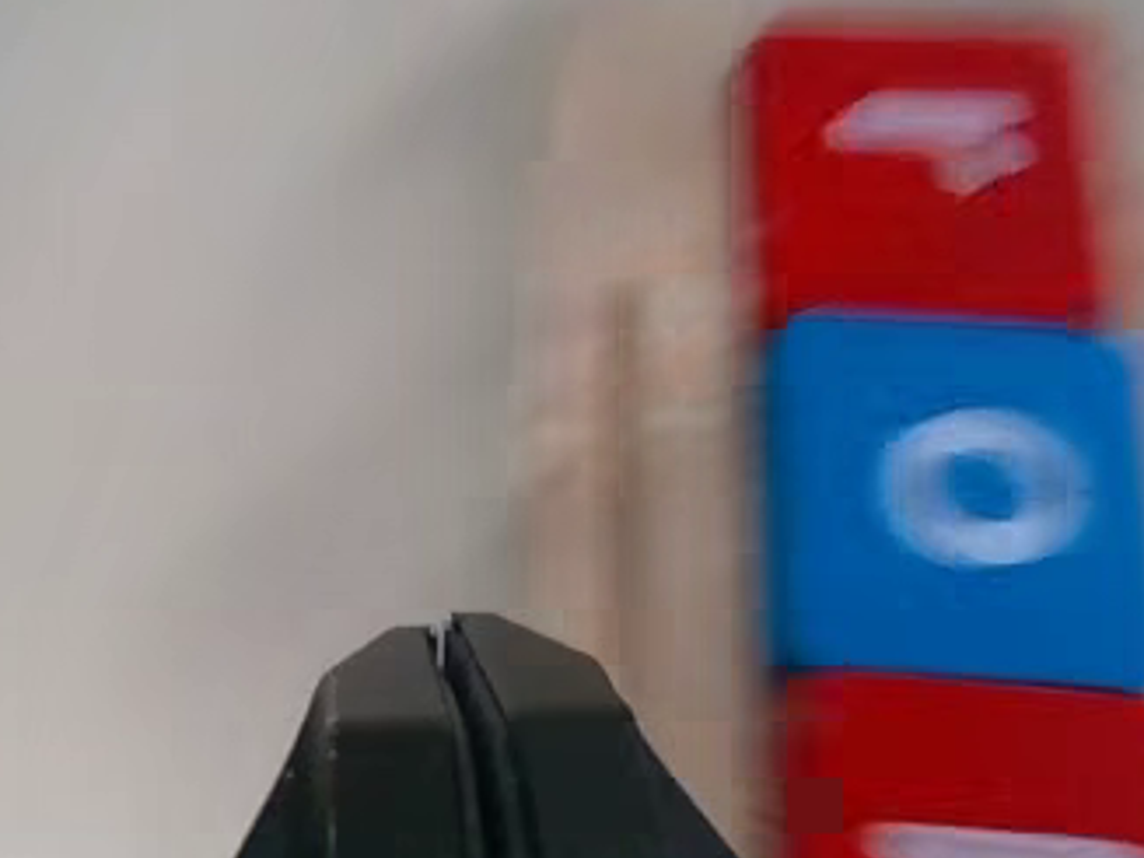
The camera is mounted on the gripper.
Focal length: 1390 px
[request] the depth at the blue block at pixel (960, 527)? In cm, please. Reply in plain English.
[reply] In camera coordinates, the blue block at pixel (960, 527) has a depth of 11.5 cm.
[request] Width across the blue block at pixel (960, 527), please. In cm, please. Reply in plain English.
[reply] Side to side, the width of the blue block at pixel (960, 527) is about 3.1 cm.
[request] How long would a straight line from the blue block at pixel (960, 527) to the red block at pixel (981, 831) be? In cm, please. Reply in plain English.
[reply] A straight line from the blue block at pixel (960, 527) to the red block at pixel (981, 831) would be 2.6 cm long.
